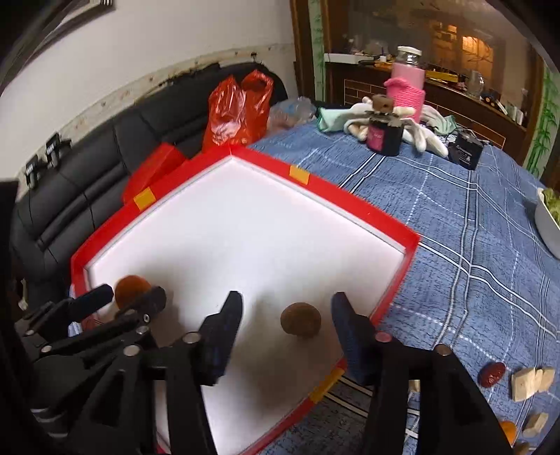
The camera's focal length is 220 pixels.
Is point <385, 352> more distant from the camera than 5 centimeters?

Yes.

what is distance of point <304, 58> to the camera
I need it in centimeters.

Depth: 112.0 centimeters.

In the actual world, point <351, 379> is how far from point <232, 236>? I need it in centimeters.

15.7 centimeters

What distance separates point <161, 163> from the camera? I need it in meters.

Close to 0.603 meters.

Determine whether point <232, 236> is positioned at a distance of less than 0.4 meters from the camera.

Yes.

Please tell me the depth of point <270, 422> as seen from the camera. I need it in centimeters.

That's 10.2 centimeters.

